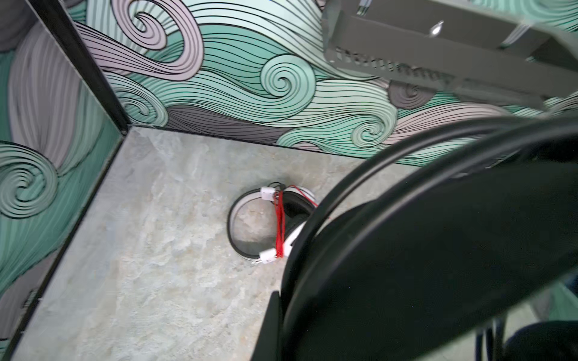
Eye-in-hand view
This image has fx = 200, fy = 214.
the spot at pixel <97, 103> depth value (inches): 20
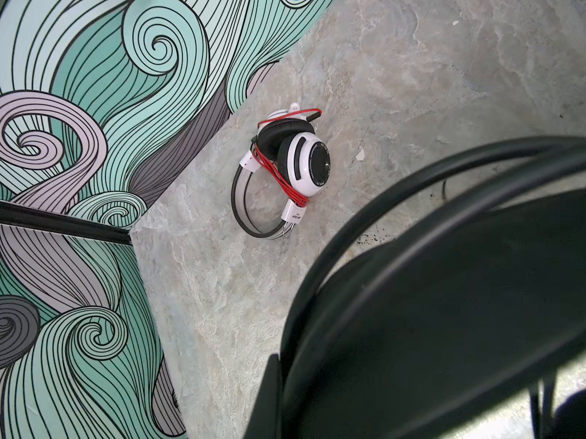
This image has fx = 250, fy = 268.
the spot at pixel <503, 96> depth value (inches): 14
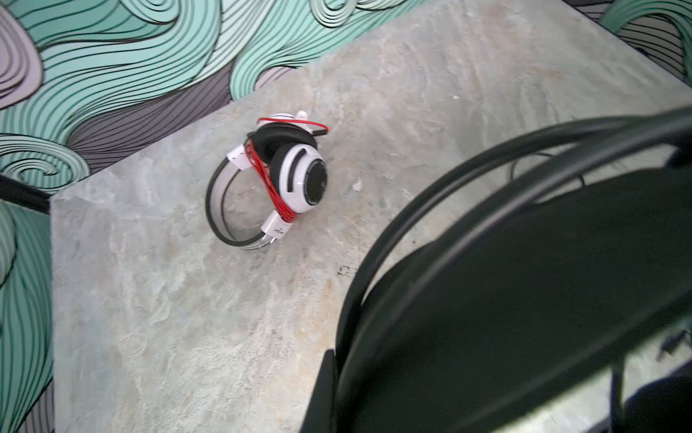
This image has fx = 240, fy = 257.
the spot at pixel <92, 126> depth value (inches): 18
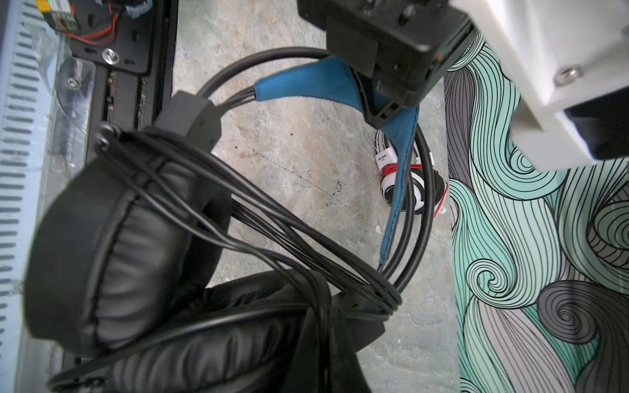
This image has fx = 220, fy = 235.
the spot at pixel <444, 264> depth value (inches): 25
